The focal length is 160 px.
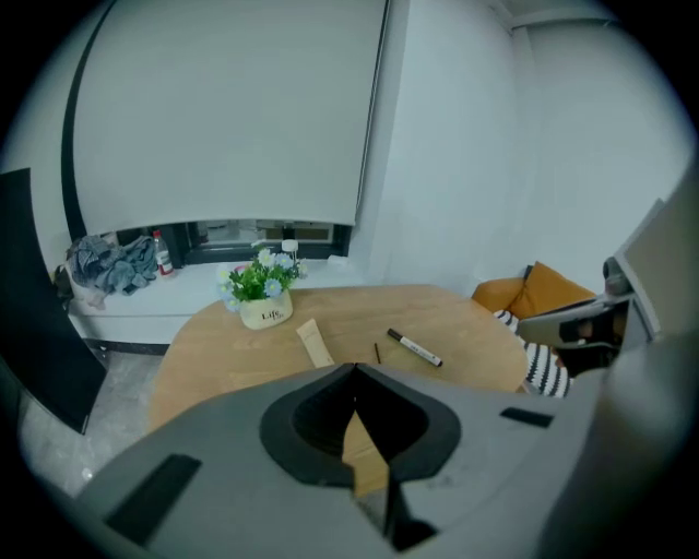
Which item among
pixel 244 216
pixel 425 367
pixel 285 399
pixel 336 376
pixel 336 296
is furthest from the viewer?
pixel 244 216

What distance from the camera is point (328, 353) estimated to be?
0.29 metres

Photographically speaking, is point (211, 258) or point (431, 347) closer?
point (431, 347)

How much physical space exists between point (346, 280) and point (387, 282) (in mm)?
199

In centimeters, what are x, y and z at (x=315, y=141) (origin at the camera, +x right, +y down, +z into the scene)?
(-14.2, -53.9, 52.0)

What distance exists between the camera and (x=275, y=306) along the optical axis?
0.34 meters

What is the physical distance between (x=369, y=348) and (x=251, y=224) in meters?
1.06

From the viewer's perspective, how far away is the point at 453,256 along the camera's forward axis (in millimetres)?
872

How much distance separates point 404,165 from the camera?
21.04 inches

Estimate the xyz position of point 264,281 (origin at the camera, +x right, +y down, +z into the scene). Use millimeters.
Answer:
(-161, 2, 285)

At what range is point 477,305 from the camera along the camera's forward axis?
1.893ft

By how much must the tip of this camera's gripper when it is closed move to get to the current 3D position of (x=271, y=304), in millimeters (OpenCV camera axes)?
(-179, -2, 220)

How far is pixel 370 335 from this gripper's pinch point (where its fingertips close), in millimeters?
281

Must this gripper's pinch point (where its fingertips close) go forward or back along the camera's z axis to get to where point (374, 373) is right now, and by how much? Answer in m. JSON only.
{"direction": "back", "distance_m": 0.021}

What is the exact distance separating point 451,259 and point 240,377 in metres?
1.06

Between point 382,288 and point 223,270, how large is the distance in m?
0.49

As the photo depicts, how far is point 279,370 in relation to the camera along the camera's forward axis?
26.2 centimetres

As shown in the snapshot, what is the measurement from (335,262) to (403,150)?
602mm

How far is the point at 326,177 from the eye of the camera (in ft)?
1.96

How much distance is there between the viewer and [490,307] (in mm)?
590

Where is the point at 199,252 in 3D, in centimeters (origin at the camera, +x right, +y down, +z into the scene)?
(-80.3, -14.4, 68.0)

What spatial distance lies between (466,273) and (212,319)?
4.364ft

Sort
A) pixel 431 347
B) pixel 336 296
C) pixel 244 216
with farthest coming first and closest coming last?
pixel 244 216
pixel 336 296
pixel 431 347

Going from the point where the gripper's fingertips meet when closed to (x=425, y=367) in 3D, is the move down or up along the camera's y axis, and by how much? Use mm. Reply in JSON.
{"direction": "down", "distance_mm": 132}

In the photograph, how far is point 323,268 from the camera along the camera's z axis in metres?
0.83

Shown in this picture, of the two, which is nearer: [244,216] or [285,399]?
[285,399]
